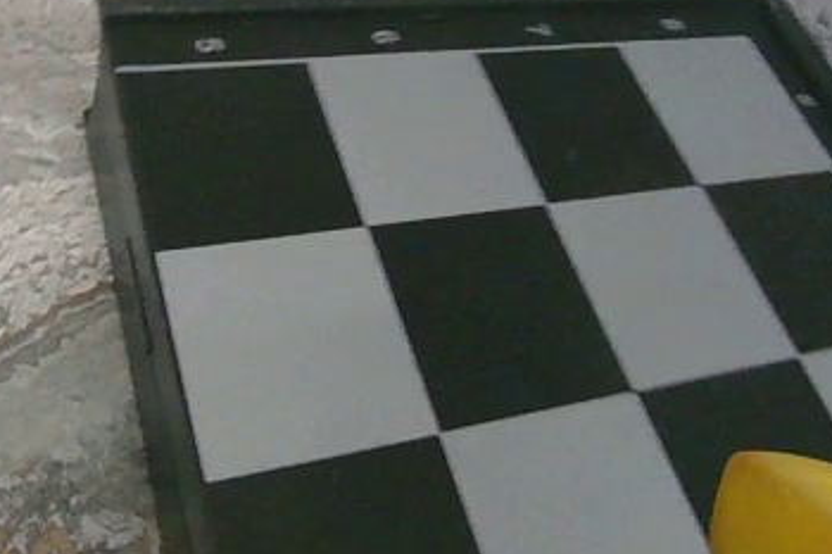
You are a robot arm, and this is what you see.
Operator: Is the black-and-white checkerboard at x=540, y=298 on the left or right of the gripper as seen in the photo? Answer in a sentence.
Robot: With the gripper as reference, the black-and-white checkerboard sits to the right.
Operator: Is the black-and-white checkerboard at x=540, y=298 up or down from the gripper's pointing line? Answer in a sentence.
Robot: In gripper coordinates, the vertical direction toward the black-and-white checkerboard at x=540, y=298 is down.
